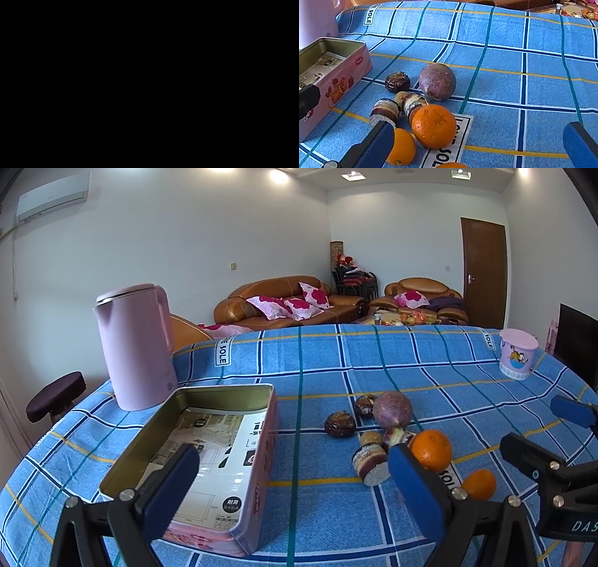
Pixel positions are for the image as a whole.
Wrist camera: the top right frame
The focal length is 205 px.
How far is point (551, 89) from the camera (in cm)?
29.3
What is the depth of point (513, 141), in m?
0.213
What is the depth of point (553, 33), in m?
0.398
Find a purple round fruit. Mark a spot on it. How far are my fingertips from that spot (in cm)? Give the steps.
Where the fingertips would meet: pixel (479, 120), depth ~ 12.9 cm
Purple round fruit: pixel (437, 82), depth ~ 24.7 cm
Ahead = object depth - fingertip depth = 24.7 - 12.9 = 11.8 cm
Right of the fingertips ~ -5.1 cm
Down from the fingertips ~ -1.4 cm
Total distance = sqrt(ahead**2 + right**2 + down**2) = sqrt(11.8**2 + (-5.1)**2 + (-1.4)**2) = 12.9 cm
